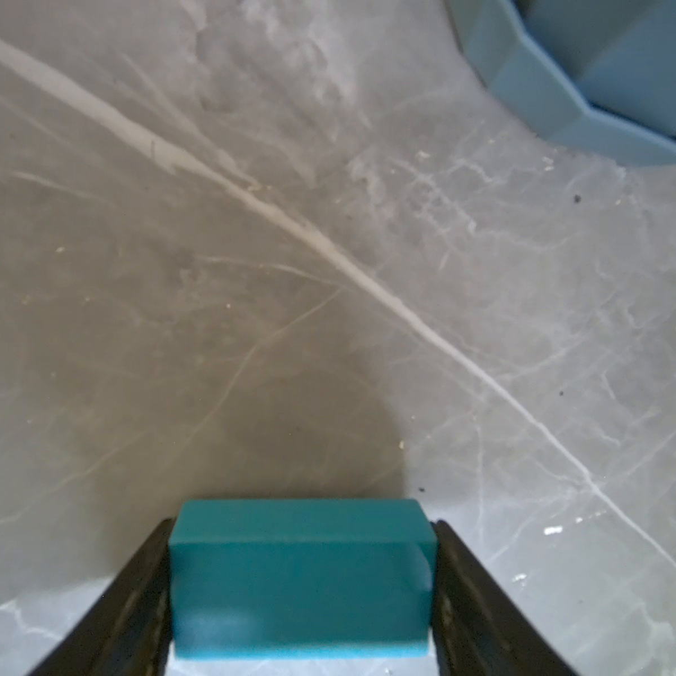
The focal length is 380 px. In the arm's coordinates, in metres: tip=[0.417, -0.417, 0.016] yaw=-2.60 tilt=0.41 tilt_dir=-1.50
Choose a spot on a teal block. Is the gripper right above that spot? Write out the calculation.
Teal block: pixel (298, 578)
Going straight down, the gripper lands at: (296, 540)
Error right in the image: about -0.002 m
Error up in the image: about 0.001 m
Image right, in the arm's axes = (cos(yaw), sin(yaw)) = (cos(-2.60), sin(-2.60)) = (-0.857, -0.516)
Image up, in the arm's axes = (-sin(yaw), cos(yaw)) = (0.516, -0.857)
Move = error right * image right + error up * image up = -0.002 * (-0.857, -0.516) + 0.001 * (0.516, -0.857) = (0.002, 0.000) m
Goal = tip + move = (0.417, -0.417) + (0.002, 0.000) = (0.419, -0.417) m
Distance to move = sqrt(0.002^2 + 0.000^2) = 0.002 m
Lined up (within 0.02 m)? 0.002 < 0.02, so yes
